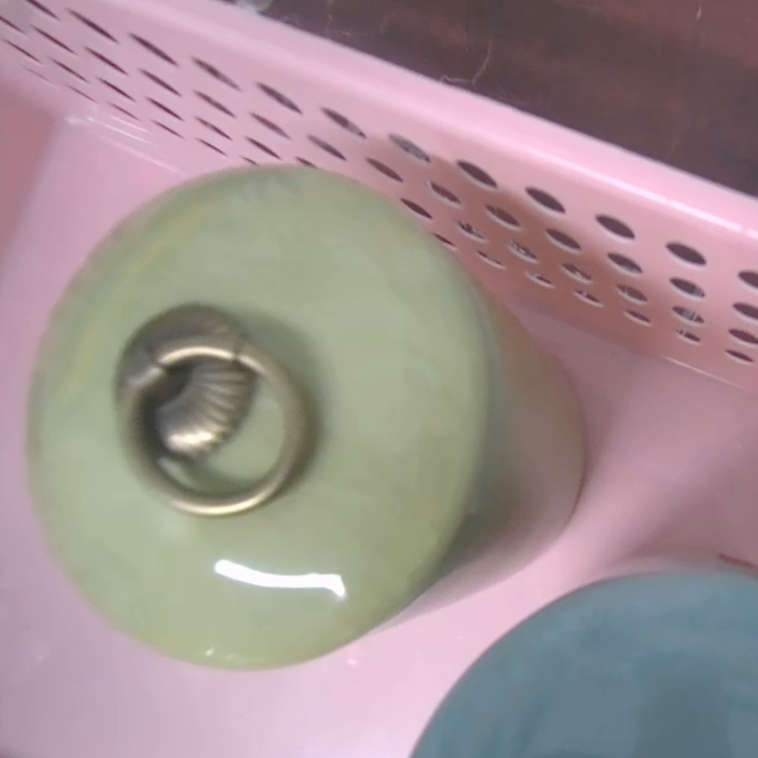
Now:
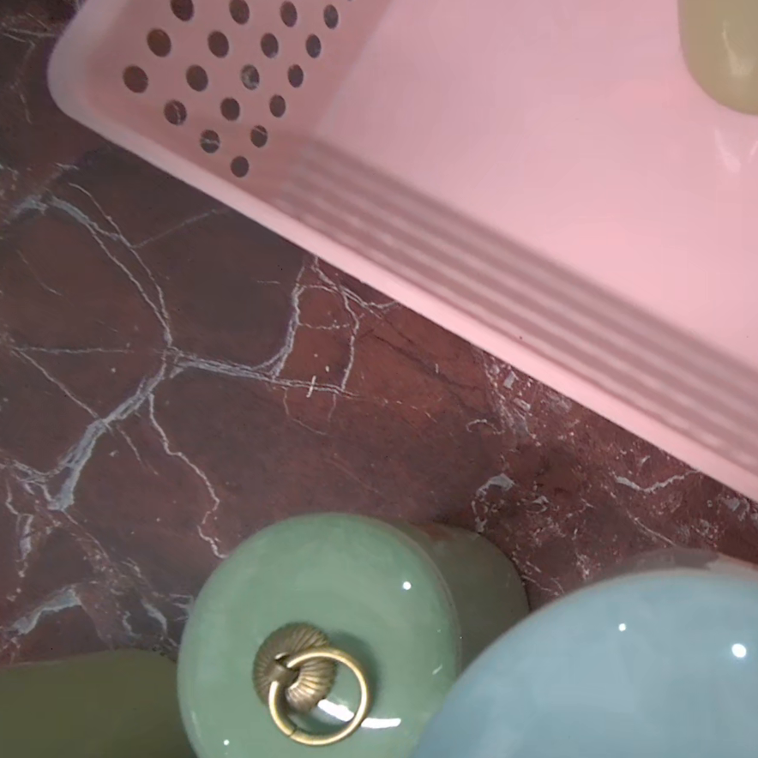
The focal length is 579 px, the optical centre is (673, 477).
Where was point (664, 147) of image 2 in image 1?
[334, 651]
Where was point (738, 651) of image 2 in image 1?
moved
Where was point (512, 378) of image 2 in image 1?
out of view
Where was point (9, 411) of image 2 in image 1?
out of view
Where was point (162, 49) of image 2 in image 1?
out of view
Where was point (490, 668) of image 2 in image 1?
moved
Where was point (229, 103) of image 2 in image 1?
out of view
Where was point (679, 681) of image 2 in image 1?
moved
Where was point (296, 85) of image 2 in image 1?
out of view
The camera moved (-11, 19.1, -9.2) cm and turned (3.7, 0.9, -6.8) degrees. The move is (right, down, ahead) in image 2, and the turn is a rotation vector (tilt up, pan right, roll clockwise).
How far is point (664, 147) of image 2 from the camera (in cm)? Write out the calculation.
Match in image 1: (334, 651)
Lens distortion: small, but non-square pixels can throw off triangulation
Depth ≈ 26.7 cm
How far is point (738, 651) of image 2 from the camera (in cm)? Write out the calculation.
Match in image 1: it moved, so can't triangulate
Depth ≈ 7.2 cm
